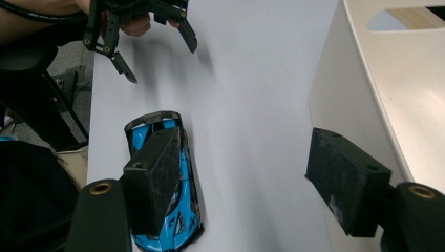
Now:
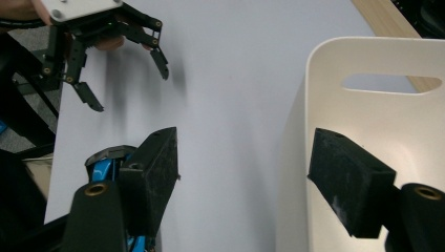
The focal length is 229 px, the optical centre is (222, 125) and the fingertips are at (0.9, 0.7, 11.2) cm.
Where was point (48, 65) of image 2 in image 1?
[88, 36]
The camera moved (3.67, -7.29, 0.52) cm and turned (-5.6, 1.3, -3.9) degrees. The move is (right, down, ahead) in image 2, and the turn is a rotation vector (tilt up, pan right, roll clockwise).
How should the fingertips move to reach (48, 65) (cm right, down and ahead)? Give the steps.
In image 1: (88, 36)
Lens distortion: small
With the camera's turn undone = (88, 36) rotated by (5.6, -1.3, 3.9) degrees = (82, -2)
Shift in y = -2 - 65 = -67 px
Pixels from centre = -2 - 125 = -127 px
Depth = (focal length * move down - pixels from centre * move ahead) / shift = (229 * (-7.29) - (-127) * 0.52) / (-67) = (-1669.41 - (-66.04)) / (-67) = -1603.37 / (-67) = 23.9 cm
Right of the camera ~ -18.3 cm
Down from the camera ~ -6.4 cm
Offset = (right, down, depth) - fingertips = (-18.3, -6.4, 23.9) - (0.9, 0.7, 11.2) = (-19.2, -7.1, 12.7) cm
Between the fingers? no
